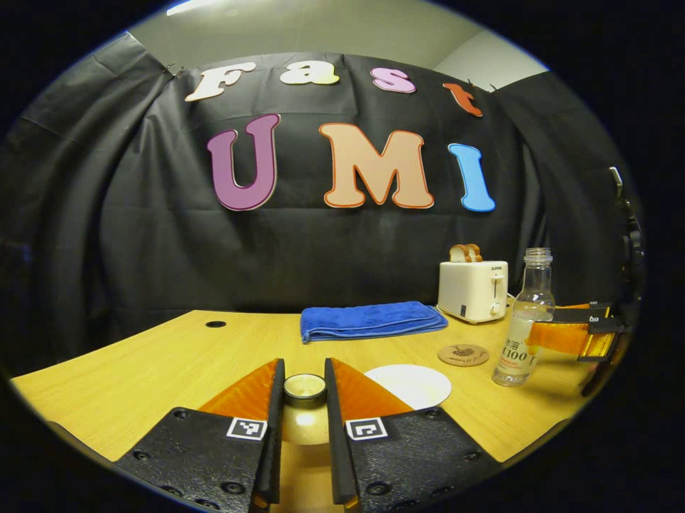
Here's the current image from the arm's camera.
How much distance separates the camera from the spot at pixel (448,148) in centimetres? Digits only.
68.9
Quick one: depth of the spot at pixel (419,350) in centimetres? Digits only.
36.4
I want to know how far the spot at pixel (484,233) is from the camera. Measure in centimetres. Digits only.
68.7
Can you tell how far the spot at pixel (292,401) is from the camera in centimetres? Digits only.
10.3
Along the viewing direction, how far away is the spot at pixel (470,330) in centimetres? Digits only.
42.4
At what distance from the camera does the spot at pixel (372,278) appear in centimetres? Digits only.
66.3
